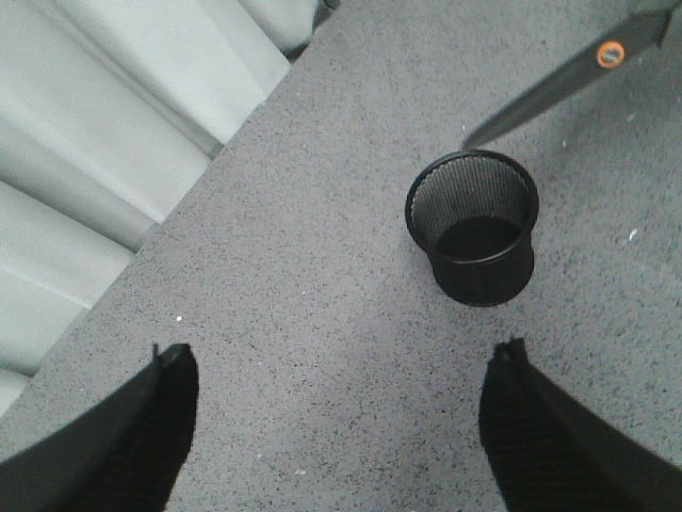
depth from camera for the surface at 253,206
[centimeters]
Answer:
54
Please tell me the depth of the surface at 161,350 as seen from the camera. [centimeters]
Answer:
50
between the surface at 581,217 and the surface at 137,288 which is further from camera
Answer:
surface at 137,288
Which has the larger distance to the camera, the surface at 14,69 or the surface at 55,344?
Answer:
surface at 55,344
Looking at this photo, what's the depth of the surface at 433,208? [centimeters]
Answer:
42
